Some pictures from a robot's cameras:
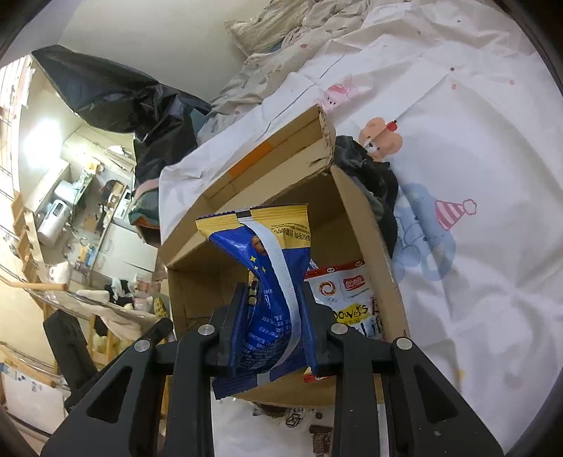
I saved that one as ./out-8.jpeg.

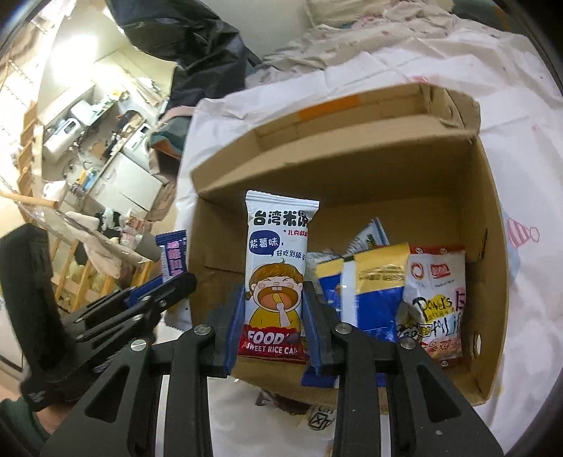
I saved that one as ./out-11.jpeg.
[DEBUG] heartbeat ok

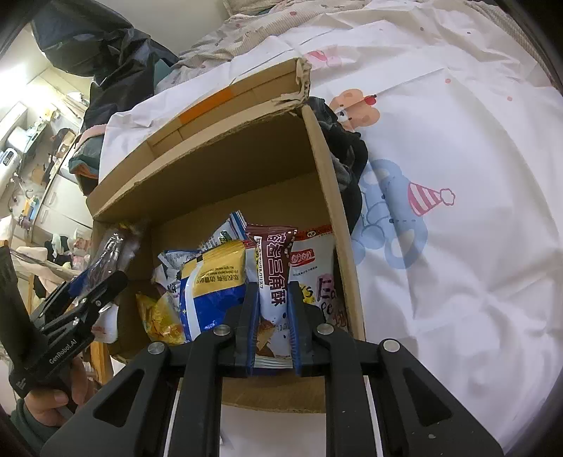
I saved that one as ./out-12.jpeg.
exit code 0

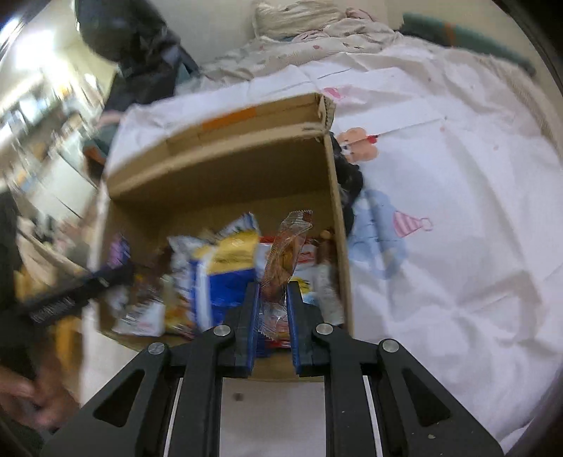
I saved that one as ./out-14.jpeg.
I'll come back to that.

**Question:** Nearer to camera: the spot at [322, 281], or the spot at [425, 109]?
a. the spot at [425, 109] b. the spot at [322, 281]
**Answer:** b.

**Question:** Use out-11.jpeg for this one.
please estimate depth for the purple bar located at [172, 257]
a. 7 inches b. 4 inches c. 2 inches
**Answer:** a.

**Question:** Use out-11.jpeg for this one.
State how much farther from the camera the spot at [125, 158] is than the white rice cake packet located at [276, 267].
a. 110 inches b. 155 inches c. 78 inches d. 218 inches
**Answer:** c.

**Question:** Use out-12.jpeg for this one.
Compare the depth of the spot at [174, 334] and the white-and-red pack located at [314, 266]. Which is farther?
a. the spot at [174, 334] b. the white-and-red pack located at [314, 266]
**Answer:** a.

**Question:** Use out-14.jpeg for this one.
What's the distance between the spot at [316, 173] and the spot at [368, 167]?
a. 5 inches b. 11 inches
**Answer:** a.

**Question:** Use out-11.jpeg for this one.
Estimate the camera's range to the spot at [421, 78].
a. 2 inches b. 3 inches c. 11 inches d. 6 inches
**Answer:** c.

